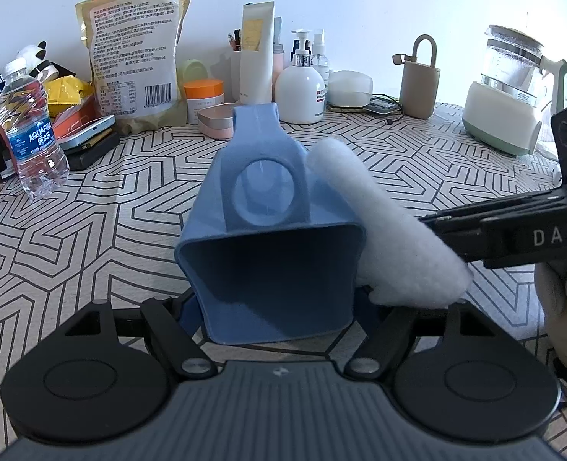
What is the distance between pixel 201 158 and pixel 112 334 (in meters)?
0.261

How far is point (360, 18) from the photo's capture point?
0.469m

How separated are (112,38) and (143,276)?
348mm

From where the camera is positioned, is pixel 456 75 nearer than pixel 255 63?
No

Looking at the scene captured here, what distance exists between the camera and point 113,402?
0.147 feet

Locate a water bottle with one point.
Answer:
[31, 133]

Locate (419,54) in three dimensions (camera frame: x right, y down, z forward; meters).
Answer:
(0.313, -0.396, 0.506)

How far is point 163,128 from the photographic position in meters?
0.380

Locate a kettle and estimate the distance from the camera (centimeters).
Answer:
(504,92), 32.8 centimeters

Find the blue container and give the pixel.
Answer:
[271, 248]

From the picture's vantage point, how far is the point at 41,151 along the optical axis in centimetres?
20.9

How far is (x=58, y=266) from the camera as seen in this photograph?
0.537 feet

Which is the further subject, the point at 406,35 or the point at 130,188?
the point at 406,35

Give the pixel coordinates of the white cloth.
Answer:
(383, 229)

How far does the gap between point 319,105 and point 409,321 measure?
36.9 cm

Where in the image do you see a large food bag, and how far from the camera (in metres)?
(134,52), 0.292 metres

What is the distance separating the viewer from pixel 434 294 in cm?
8.2

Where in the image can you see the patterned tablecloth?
(122, 217)

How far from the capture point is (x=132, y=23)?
0.272 metres

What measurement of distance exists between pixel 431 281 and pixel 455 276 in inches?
0.55

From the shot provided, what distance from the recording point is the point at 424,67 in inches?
16.59

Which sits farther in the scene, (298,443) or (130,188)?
(130,188)

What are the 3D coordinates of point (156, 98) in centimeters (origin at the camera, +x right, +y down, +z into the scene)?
(-17.4, -18.0, 33.5)
